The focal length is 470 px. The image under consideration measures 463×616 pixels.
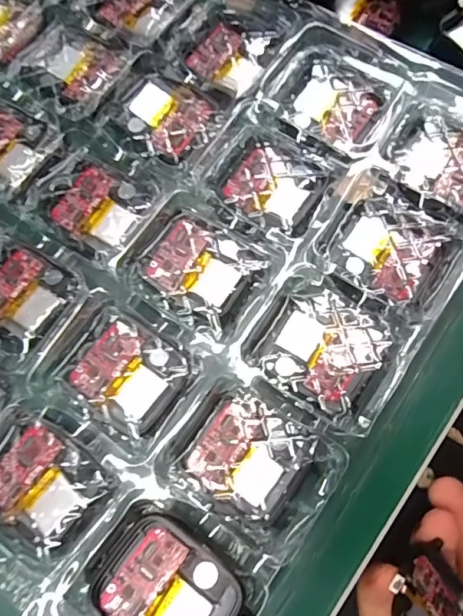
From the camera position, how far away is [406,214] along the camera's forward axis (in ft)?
0.628

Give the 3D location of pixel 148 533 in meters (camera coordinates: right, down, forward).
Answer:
(-0.028, 0.076, 0.154)

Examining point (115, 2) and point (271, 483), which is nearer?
point (271, 483)

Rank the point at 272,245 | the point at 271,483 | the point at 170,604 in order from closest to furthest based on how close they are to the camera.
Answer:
the point at 170,604
the point at 271,483
the point at 272,245

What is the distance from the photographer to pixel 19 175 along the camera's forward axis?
201 mm

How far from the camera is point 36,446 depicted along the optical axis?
0.575 ft

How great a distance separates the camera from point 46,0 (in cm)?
23.8

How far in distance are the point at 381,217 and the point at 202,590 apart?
153 millimetres

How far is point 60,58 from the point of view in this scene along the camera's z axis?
224 millimetres

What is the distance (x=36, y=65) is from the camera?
0.734 feet

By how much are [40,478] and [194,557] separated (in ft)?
0.212

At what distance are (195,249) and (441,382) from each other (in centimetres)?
11.1

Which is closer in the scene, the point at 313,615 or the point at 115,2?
the point at 313,615

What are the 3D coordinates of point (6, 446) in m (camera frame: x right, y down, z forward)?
(-0.082, 0.051, 0.169)

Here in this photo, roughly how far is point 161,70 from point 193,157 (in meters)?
0.046

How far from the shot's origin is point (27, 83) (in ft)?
0.728

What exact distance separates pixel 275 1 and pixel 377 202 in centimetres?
10.6

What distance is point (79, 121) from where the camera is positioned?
0.210 metres

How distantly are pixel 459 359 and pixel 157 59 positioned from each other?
0.592 ft

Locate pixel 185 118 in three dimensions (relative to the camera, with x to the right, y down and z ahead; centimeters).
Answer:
(-2.0, -8.4, 21.4)

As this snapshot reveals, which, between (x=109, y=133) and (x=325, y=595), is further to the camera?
(x=109, y=133)

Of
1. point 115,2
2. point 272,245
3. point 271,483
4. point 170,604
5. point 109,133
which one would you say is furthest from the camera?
point 115,2

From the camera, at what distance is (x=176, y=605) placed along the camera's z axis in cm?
14.5
